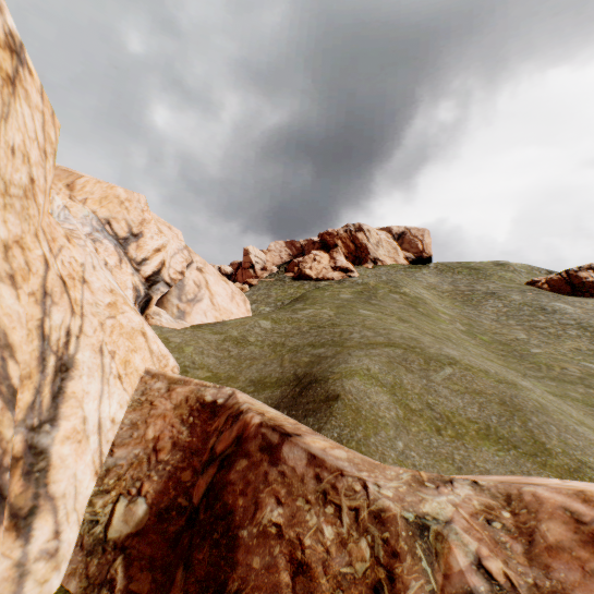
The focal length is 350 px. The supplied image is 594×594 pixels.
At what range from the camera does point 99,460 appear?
7.40 metres

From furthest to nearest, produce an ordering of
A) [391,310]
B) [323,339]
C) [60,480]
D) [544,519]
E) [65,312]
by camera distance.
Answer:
[391,310] → [323,339] → [65,312] → [60,480] → [544,519]

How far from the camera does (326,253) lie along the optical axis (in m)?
75.2

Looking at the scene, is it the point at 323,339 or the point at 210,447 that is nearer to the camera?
the point at 210,447

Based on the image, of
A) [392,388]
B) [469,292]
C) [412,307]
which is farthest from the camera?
[469,292]

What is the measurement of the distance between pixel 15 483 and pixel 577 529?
789 centimetres

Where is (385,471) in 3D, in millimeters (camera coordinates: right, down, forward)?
(1366, 2717, 5523)

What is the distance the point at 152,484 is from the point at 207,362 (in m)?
7.50

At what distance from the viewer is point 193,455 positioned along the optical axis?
7.39 meters

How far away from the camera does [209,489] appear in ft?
19.5

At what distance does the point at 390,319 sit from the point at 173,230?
14127mm

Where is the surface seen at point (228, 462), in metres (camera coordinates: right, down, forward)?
(-1.20, 2.87, 6.03)

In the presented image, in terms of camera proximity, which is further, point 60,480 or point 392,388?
point 392,388

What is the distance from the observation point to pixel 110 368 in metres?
8.75

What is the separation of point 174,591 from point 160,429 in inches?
155

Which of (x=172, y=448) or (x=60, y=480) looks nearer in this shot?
(x=60, y=480)

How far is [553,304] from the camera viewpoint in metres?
38.0

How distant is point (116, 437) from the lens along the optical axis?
8166 mm

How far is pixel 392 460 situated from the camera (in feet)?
23.6

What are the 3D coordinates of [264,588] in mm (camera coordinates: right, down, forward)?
(-406, 3556, 4287)

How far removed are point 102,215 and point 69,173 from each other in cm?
266

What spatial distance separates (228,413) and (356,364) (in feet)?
16.4

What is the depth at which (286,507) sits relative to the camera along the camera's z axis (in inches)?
195
